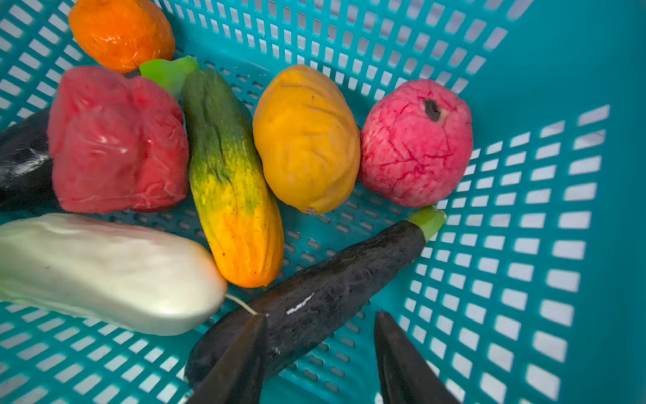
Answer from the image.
A point one quarter of the way from the pink fruit at pixel (x=418, y=132) toward the red pepper at pixel (x=115, y=129) lies on which side of the pink fruit at pixel (x=418, y=132), left or right?
Left.
Would sliding the pink fruit at pixel (x=418, y=132) leftward in the image start closing the horizontal gap to the dark eggplant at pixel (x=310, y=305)?
Yes.
Which half of a non-mirrored copy of this photo contains the red pepper at pixel (x=115, y=129), right or left?
Left.
If the image were displayed upside down on a monitor, which of the pink fruit at pixel (x=418, y=132) or the dark eggplant would a viewer see further up the screen?
The dark eggplant.
